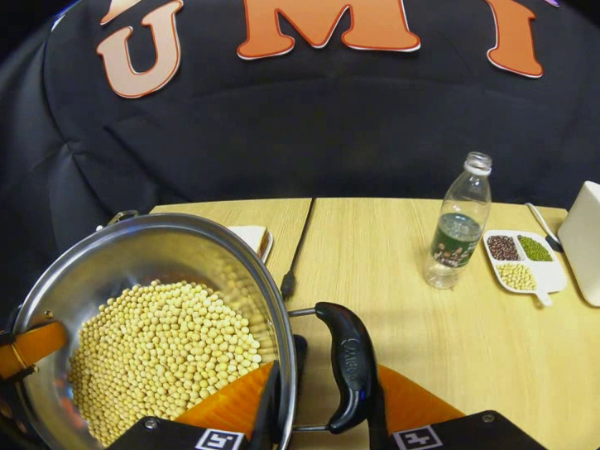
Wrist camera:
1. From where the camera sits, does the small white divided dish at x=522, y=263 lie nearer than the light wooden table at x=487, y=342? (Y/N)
N
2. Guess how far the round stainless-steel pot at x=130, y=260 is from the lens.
21.0cm
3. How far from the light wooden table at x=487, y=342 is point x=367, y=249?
26.2cm
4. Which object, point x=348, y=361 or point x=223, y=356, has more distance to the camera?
Point x=223, y=356
